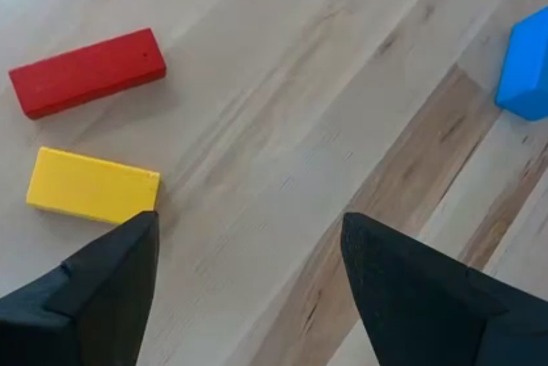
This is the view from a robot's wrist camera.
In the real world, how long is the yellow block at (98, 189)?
approximately 5.9 cm
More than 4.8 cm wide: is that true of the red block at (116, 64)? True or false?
false
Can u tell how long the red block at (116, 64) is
approximately 7.4 cm
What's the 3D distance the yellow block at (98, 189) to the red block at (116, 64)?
approximately 6.5 cm
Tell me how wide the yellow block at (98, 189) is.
approximately 2.9 cm
